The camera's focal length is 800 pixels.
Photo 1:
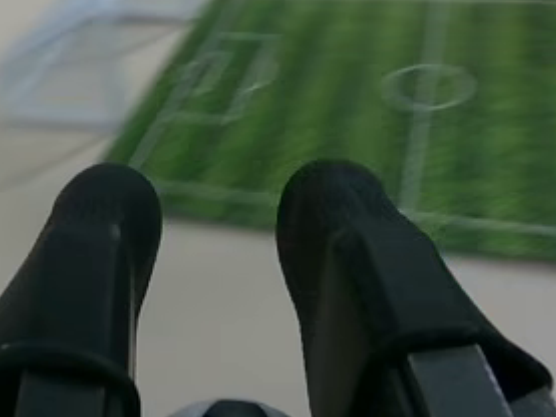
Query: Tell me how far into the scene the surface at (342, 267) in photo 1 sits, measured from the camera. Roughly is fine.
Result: 78 millimetres
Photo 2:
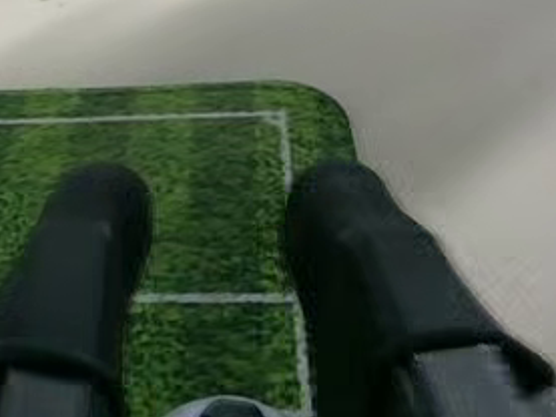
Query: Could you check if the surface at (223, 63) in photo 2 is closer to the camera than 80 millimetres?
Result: No
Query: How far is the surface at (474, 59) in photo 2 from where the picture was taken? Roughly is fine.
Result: 180 millimetres
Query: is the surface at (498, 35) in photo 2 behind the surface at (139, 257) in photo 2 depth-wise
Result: Yes
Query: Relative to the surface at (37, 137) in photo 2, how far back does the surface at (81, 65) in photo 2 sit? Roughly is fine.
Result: 25 millimetres
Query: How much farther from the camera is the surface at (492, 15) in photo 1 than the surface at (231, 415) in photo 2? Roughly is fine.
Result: 298 millimetres
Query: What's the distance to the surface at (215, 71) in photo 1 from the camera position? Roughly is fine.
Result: 355 millimetres
